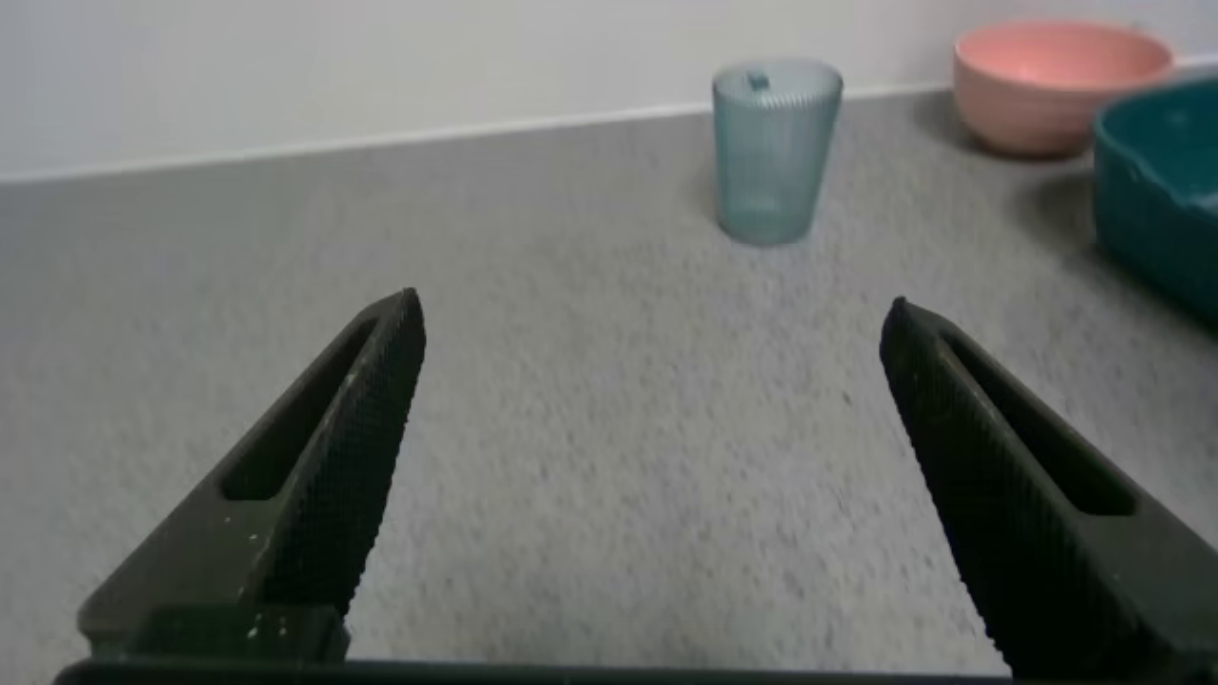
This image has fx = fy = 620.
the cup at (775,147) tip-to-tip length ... 13.5 centimetres
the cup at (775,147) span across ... 7.4 centimetres
